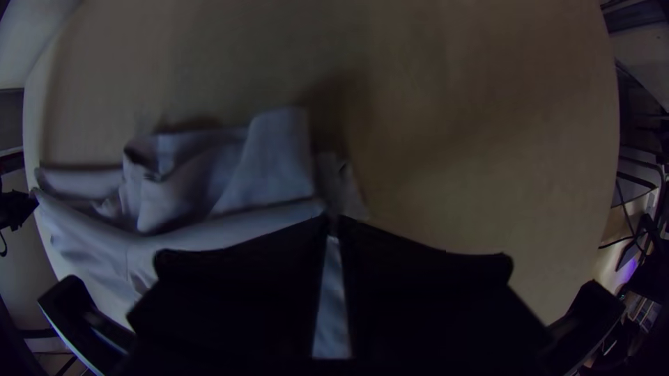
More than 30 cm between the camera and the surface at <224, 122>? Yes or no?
No
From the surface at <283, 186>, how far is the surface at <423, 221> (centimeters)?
~8.4 cm
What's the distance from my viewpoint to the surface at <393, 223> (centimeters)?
~13.6 cm
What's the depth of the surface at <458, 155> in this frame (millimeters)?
~127 mm
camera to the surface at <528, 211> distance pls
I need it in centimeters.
~12.8 cm
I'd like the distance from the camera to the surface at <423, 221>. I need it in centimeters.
~13.5 cm
